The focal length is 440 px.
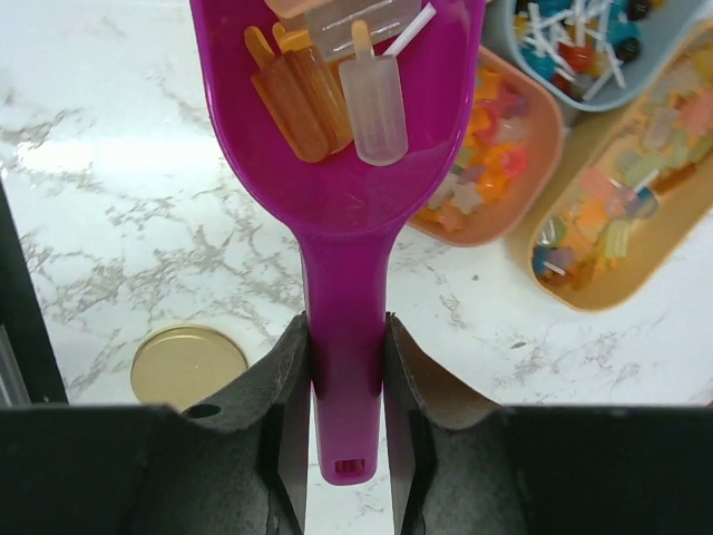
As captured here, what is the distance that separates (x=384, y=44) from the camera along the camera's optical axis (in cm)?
9.9

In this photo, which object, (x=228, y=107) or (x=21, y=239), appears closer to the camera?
(x=228, y=107)

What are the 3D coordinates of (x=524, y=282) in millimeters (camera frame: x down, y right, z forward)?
(11, 133, 341)

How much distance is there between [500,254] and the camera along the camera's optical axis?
328 mm

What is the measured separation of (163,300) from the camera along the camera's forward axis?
1.003ft

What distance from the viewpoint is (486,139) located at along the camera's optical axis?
0.903ft

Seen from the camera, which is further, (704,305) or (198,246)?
(704,305)

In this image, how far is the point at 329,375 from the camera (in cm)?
12.6

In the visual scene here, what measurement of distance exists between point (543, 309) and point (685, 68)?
188 millimetres

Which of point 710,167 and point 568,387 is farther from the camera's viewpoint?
point 568,387

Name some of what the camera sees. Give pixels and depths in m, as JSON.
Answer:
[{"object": "magenta scoop", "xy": [347, 190], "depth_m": 0.103}, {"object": "pink tray", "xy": [554, 133], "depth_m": 0.253}]

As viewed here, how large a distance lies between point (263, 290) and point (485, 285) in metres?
0.168

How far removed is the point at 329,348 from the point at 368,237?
0.036 m

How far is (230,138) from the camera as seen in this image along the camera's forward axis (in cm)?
9.4

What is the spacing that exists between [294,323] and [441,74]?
8.0cm

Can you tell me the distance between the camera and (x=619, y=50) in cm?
25.6

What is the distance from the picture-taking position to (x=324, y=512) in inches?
16.49

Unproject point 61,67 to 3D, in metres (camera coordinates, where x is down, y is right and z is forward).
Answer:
(-0.112, -0.163, 0.240)
